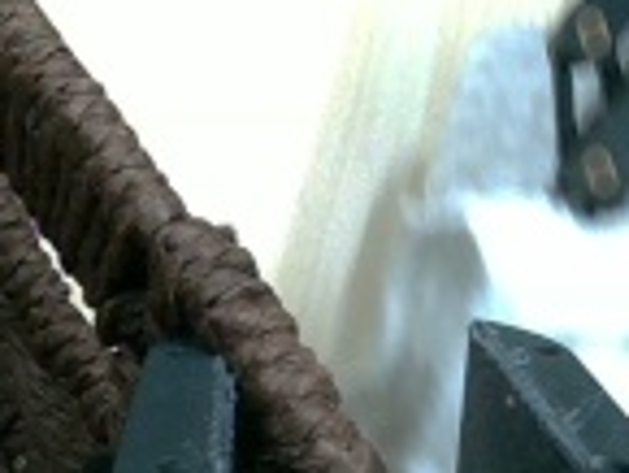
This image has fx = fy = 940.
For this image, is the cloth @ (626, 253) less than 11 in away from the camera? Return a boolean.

true

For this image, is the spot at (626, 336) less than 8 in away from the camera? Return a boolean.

true

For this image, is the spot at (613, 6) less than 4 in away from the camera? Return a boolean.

false

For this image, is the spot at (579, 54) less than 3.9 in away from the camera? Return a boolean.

false

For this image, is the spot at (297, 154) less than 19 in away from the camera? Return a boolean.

true

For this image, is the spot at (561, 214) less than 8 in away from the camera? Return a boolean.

true

